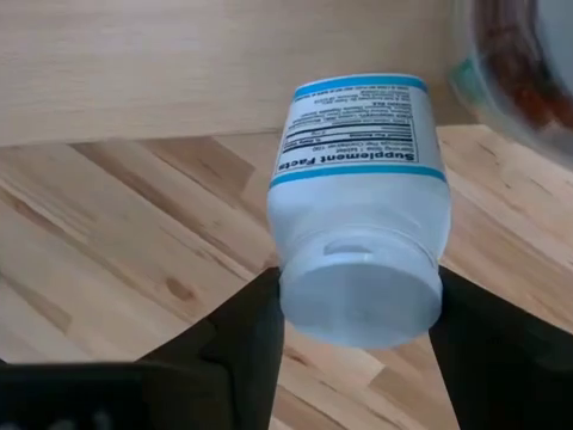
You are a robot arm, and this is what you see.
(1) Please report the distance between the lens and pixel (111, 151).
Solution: 369 mm
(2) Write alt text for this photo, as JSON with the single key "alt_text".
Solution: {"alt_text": "A white supplement bottle with a blue-edged label between black gripper fingers, above a wood-patterned surface."}
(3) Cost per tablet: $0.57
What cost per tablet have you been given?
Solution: $0.57 per tablet
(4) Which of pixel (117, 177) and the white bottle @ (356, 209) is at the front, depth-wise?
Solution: The white bottle @ (356, 209)
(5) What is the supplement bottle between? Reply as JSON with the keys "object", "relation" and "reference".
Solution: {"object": "supplement bottle", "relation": "between", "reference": "your black gripper fingers"}
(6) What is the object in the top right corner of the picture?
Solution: It is a blurry, clear container with something reddish-brown inside.
